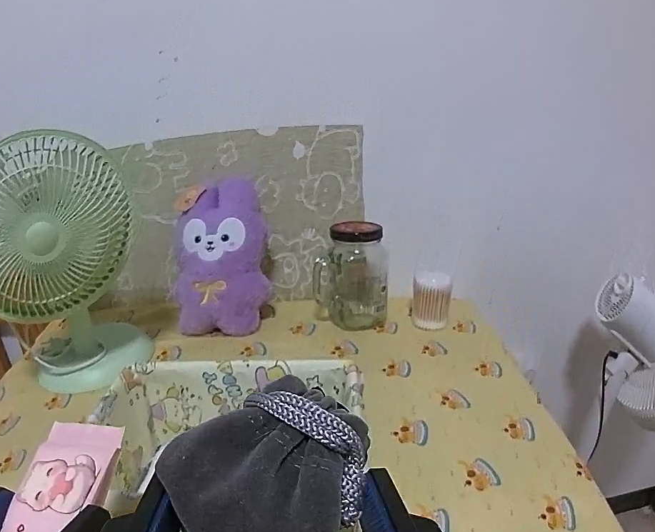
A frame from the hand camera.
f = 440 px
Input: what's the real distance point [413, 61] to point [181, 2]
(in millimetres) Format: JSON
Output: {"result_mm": 352}
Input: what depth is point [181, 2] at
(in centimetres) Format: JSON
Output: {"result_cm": 56.0}
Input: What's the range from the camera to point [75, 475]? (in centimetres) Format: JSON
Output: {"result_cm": 12.7}
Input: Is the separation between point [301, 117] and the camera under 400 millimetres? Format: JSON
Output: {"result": false}
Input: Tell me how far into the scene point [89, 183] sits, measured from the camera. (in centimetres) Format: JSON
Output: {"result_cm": 40.7}
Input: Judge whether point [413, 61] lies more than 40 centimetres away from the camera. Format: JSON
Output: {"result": true}
